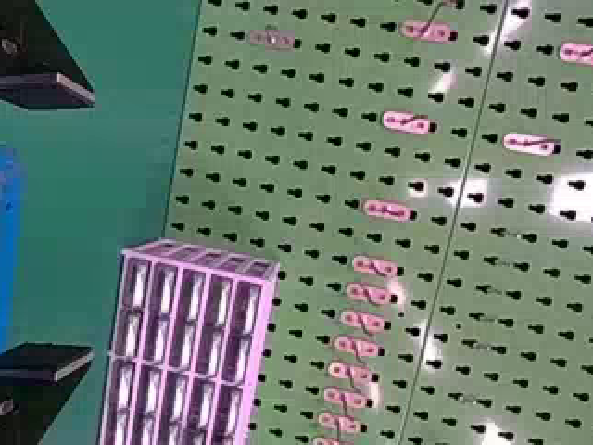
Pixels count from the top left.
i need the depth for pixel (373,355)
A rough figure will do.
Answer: 0.72 meters.
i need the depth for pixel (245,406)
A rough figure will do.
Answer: 0.61 meters.
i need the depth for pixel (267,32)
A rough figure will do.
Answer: 0.68 meters.
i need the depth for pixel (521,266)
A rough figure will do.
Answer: 0.70 meters.
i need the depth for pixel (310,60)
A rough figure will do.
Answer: 0.68 meters.
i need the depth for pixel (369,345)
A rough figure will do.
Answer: 0.72 meters.
